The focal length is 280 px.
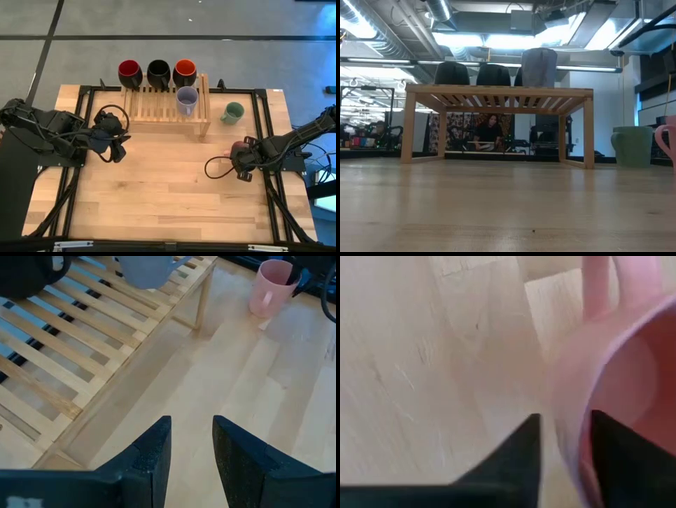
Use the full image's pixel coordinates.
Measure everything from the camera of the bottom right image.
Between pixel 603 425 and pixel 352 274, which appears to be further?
pixel 352 274

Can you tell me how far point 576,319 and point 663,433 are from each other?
8.1 centimetres

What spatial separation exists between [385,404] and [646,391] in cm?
15.4

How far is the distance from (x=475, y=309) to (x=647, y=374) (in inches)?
4.25

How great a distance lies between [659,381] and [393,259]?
0.164 metres

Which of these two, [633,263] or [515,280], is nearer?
[633,263]

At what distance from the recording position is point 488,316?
0.519 ft

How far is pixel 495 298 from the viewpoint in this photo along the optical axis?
0.157 meters

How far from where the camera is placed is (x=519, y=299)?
0.157m

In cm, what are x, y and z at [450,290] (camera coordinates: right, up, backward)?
(-3.1, 5.0, -15.6)

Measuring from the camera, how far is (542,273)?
15.4cm

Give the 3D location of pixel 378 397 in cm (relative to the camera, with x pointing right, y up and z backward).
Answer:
(-7.2, -0.8, -16.6)

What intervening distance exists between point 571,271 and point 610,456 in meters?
0.113

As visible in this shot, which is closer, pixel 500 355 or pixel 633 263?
pixel 633 263

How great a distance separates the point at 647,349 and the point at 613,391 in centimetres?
3.2

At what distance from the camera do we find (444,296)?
0.156 metres

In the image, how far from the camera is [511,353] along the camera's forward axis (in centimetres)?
16.2

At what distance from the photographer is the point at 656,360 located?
0.509 feet

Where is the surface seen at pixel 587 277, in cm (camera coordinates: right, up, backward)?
(4.5, 5.9, -15.3)

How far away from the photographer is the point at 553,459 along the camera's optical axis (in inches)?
6.82

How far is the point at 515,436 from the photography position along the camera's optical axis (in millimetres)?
84
